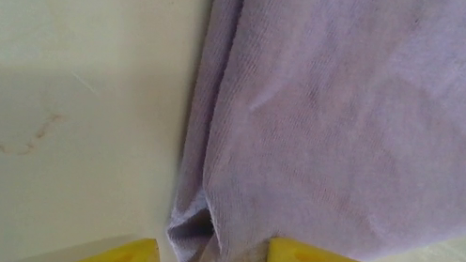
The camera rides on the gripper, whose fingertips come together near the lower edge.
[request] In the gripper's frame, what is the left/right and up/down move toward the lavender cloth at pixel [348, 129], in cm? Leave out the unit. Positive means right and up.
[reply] 3.9, 2.3
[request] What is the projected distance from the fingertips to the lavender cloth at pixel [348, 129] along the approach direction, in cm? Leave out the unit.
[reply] 2.7
